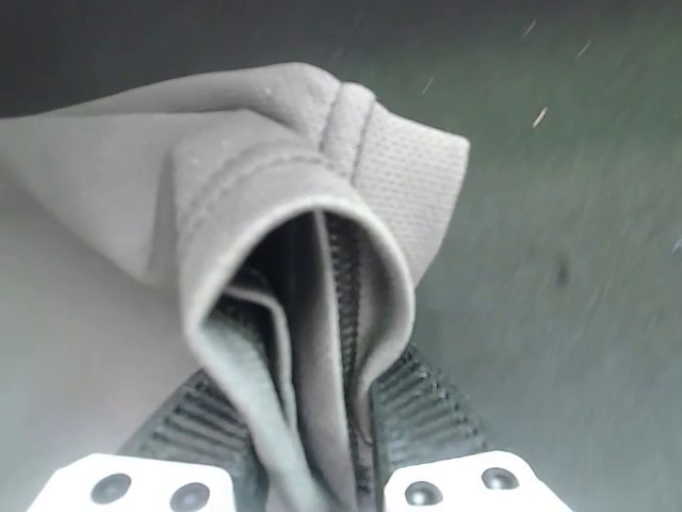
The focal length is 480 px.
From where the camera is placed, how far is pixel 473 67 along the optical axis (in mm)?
185

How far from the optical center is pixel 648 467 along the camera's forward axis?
0.17 metres

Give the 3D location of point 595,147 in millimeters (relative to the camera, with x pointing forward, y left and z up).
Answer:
(186, -99, 39)

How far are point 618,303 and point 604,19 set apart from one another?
0.11 meters

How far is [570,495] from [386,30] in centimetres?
18.0

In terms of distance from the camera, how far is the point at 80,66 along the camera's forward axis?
0.556ft

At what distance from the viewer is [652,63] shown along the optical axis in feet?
0.63

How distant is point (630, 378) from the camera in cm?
17.6

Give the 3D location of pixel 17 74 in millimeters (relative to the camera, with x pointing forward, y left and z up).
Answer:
(166, 109, 60)

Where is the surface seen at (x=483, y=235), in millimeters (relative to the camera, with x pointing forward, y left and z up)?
(178, -54, 5)

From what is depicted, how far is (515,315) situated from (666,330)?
0.190ft

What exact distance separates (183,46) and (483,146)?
0.12m

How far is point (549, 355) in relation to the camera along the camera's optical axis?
174 millimetres

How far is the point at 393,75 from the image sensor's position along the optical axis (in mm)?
182

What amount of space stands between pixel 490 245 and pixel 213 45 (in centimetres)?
12.4

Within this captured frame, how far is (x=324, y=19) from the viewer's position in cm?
18.1

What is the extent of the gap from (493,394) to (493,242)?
0.05 m

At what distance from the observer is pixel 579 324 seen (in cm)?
17.7
